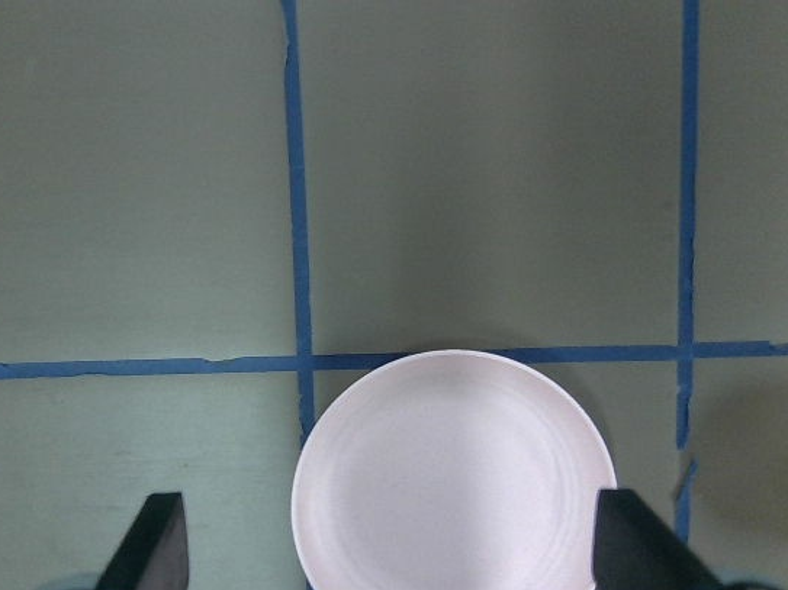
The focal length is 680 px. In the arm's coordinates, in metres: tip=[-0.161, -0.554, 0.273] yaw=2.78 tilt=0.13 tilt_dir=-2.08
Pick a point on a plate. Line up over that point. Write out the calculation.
Plate: pixel (452, 474)
Going straight down, the gripper lands at: (361, 378)
Offset right in the picture ≈ 0.057 m
Offset up in the picture ≈ -0.066 m
Picture right, in the arm's axes = (cos(yaw), sin(yaw)) = (cos(2.78), sin(2.78)) = (-0.935, 0.354)
Picture up, in the arm's axes = (-sin(yaw), cos(yaw)) = (-0.354, -0.935)
Move = offset right × picture right + offset up × picture up = 0.057 × (-0.935, 0.354) + (-0.066) × (-0.354, -0.935) = (-0.030, 0.082) m
New position = tip + move = (-0.161, -0.554) + (-0.030, 0.082) = (-0.191, -0.472) m
Distance to move = √((-0.030)² + 0.082²) = 0.087 m
Lined up before the move (within 0.02 m)? 0.087 ≥ 0.02, so no
